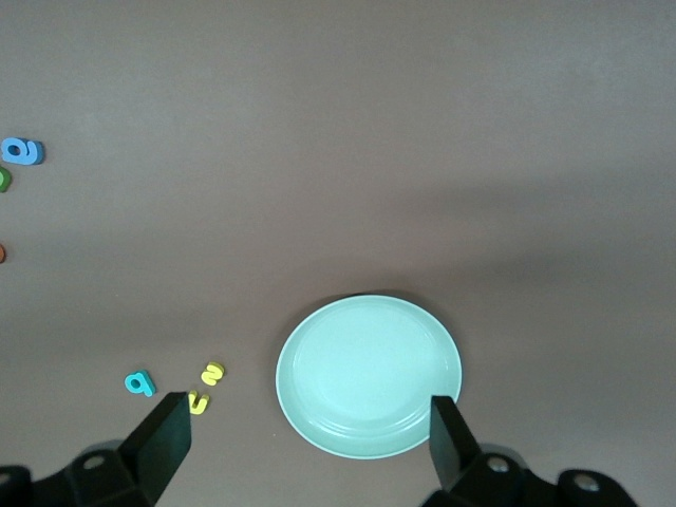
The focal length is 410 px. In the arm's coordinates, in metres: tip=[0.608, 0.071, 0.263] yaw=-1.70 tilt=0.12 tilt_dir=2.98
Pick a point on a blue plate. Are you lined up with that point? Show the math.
Blue plate: pixel (362, 364)
Where the gripper would land: (328, 252)
Gap right in the image ≈ 0.037 m
Gap up in the image ≈ -0.128 m
Image right, in the arm's axes = (cos(yaw), sin(yaw)) = (cos(-1.70), sin(-1.70)) = (-0.129, -0.992)
Image up, in the arm's axes = (-sin(yaw), cos(yaw)) = (0.992, -0.129)
Move = gap right · image right + gap up · image up = 0.037 · (-0.129, -0.992) + (-0.128) · (0.992, -0.129) = (-0.132, -0.020) m
New position = tip + move = (0.608, 0.071) + (-0.132, -0.020) = (0.476, 0.051) m
Distance to move = √((-0.132)² + (-0.020)²) = 0.134 m
Lined up (within 0.02 m)? 0.134 ≥ 0.02, so no
